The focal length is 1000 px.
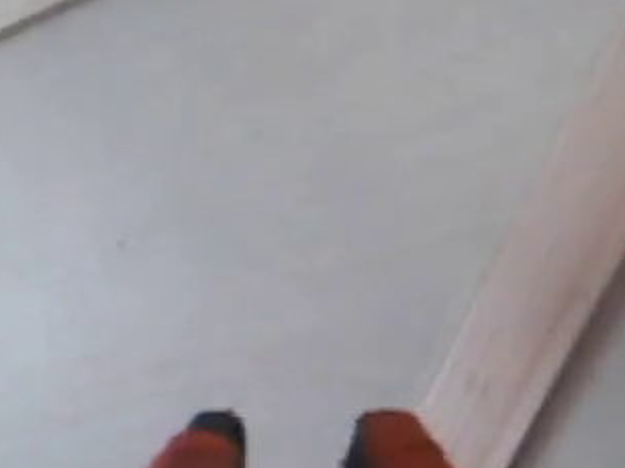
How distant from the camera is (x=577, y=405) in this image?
0.172 meters

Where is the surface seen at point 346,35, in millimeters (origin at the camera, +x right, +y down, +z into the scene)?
(6, -34, 173)

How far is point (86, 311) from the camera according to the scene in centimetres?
19.1

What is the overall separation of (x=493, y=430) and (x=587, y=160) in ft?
0.161

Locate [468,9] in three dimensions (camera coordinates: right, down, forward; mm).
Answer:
(26, -38, 168)

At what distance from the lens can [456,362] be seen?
17.5 centimetres

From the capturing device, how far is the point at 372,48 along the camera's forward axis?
172mm

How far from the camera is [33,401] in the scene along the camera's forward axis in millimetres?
197

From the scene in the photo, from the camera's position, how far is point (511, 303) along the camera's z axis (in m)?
0.172

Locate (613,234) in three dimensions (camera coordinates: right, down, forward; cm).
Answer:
(5.0, 0.0, 16.7)

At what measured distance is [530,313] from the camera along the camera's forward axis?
17.1 cm

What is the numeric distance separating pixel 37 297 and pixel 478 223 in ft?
0.279

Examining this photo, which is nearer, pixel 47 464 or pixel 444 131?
pixel 444 131

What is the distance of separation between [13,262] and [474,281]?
0.088 meters

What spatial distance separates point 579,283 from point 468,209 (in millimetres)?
22

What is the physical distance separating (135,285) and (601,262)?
0.275ft

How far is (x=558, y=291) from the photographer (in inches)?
6.68

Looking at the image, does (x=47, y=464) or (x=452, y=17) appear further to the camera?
(x=47, y=464)

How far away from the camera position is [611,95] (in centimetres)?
16.4

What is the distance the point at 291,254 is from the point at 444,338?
1.22 inches

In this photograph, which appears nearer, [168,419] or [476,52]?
[476,52]
